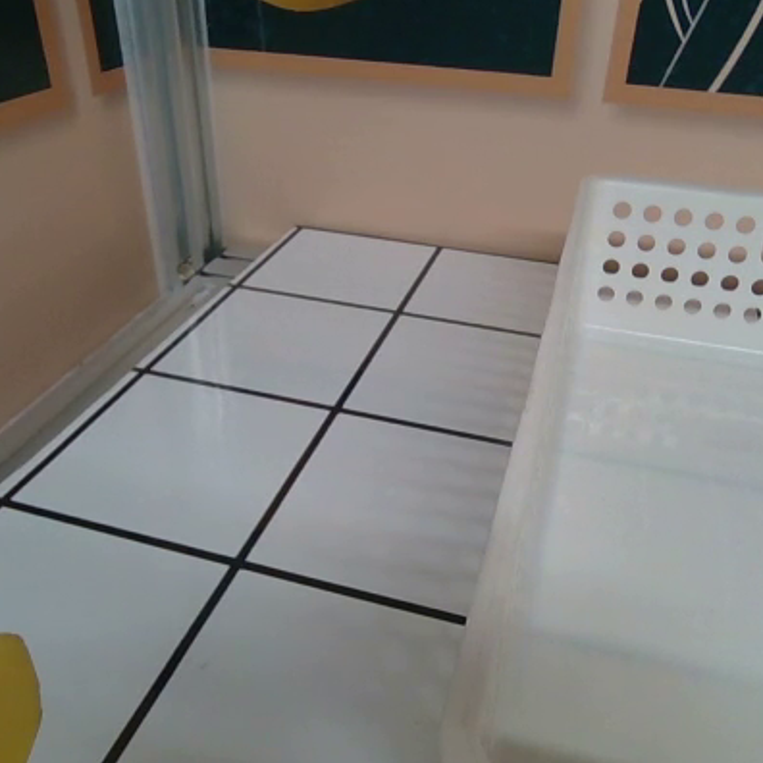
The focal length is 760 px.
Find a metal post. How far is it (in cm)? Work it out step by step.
Pixel: (164, 103)
Edge pixels: (132, 113), (208, 102)
Span in the image = sqrt((208 - 132)^2 + (113 - 102)^2) = 77 px
Actual span: about 5.0 cm
Depth = focal length * actual span / span in the image = 760 * 5.0 / 77 = 49.4 cm
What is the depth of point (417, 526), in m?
0.29
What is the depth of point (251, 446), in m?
0.32
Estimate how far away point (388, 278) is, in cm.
46.5
